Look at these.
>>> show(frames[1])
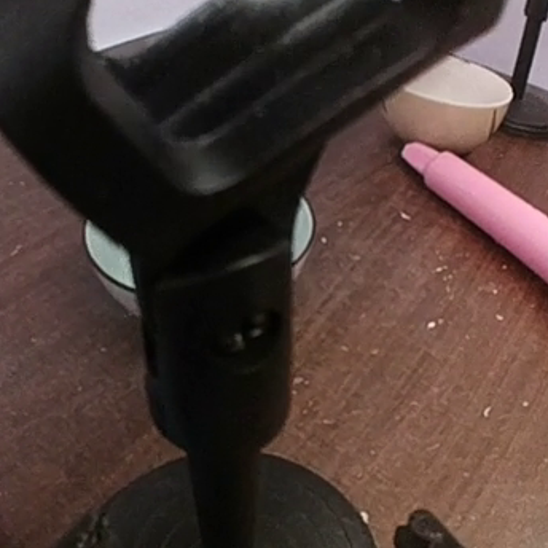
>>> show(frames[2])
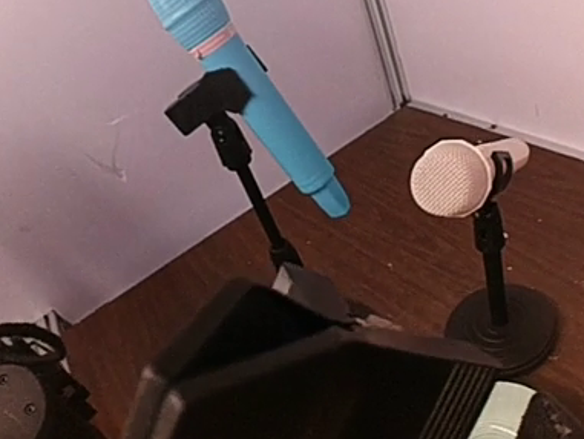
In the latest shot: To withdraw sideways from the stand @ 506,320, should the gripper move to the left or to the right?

left

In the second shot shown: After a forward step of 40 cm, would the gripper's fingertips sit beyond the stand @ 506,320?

yes

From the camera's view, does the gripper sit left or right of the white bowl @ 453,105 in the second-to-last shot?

left

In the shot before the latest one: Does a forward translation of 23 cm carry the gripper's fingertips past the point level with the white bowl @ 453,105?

no

